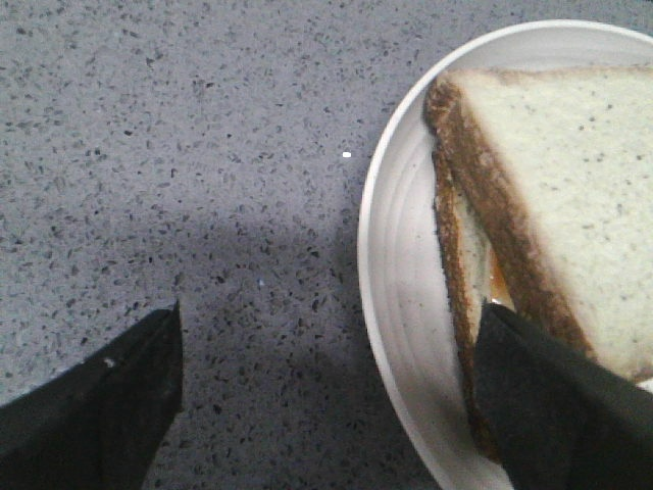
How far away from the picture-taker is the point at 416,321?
0.17 m

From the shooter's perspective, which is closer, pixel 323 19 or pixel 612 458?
pixel 612 458

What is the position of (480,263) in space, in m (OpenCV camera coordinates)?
(0.050, 0.014, 0.164)

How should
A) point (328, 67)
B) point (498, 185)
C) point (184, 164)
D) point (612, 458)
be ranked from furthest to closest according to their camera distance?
point (328, 67), point (184, 164), point (498, 185), point (612, 458)

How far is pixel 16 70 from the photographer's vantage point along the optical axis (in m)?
0.17

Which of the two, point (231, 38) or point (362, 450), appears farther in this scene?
point (231, 38)

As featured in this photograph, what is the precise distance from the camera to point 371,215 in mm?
157

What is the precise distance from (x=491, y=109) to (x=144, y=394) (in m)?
0.13

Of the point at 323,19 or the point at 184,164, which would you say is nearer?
the point at 184,164

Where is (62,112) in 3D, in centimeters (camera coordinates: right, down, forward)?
(-9.0, -3.7, 17.2)

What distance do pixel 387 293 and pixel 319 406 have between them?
4.2cm

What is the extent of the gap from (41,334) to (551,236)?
15.1 cm

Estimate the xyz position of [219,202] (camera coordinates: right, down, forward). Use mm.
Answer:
(-37, -7, 173)

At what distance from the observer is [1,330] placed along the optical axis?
148 mm

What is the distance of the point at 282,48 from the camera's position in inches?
7.77

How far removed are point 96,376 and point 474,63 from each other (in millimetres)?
164

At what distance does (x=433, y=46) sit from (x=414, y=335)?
12.2 cm

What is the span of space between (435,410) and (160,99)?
0.462 ft

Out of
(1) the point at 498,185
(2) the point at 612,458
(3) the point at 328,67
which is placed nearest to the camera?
(2) the point at 612,458

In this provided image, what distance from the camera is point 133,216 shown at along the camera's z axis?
16.6 cm

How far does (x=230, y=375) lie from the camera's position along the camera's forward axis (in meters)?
0.16

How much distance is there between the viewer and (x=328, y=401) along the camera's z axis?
16.1cm

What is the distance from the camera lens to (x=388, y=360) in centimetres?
14.3
